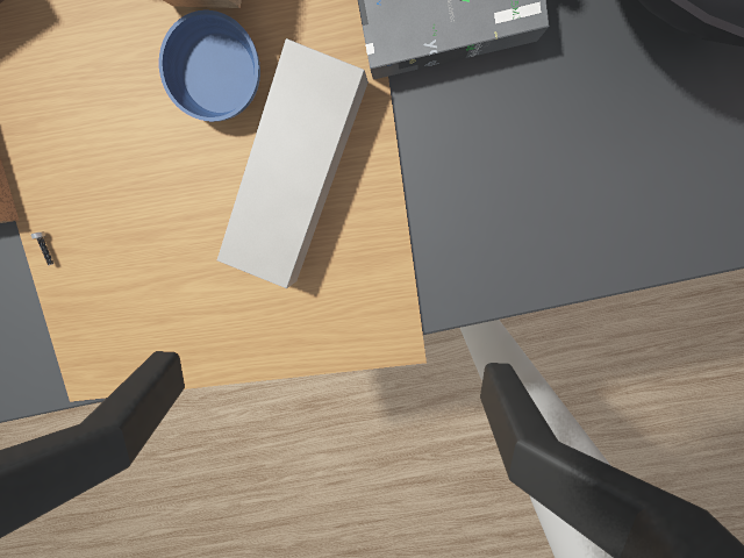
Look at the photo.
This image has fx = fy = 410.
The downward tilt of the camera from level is 78°.
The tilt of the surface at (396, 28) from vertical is 90°.
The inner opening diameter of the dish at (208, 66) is 5.2 centimetres.
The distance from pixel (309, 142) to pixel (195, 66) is 8.5 centimetres.
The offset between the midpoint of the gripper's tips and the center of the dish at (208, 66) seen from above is 14.8 centimetres.
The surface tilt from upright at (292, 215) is 90°.
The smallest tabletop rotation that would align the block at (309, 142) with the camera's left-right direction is 69°.
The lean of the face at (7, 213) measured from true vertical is 0°.
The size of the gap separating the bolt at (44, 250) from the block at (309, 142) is 11.9 centimetres.
